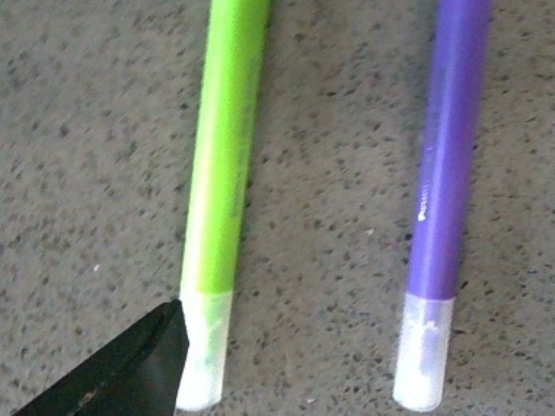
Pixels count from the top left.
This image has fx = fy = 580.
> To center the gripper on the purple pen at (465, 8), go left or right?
right
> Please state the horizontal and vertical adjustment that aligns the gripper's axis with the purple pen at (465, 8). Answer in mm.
right 21 mm, up 35 mm
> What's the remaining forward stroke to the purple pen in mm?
96 mm
